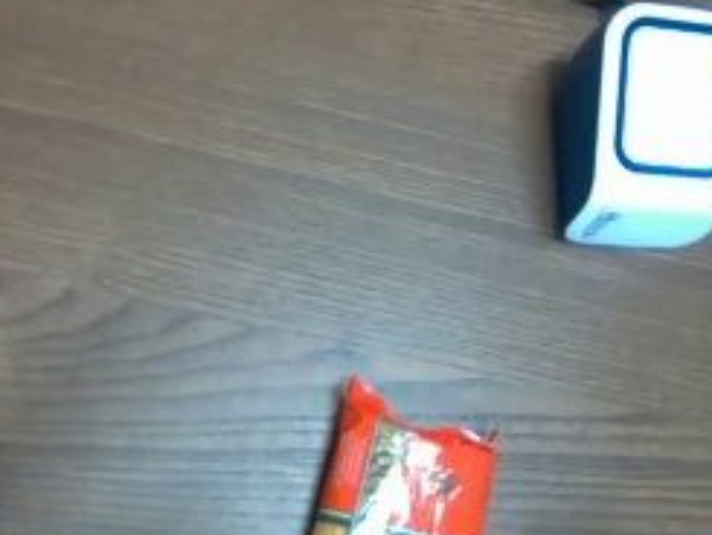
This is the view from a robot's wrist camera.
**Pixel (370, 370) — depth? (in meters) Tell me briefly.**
The z-distance from the camera to pixel (370, 370) is 0.513 meters.

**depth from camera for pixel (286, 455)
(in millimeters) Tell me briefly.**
Measured from the camera, pixel (286, 455) is 491 millimeters away.

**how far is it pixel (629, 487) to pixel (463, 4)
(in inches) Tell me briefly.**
As the crow flies, pixel (629, 487) to pixel (463, 4) is 12.1 inches.

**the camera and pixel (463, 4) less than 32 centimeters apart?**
No

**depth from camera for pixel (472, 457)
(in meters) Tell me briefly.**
Pixel (472, 457) appears at a camera distance of 0.479 meters.

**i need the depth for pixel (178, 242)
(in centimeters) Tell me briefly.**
Looking through the camera, pixel (178, 242) is about 50.8 centimeters away.

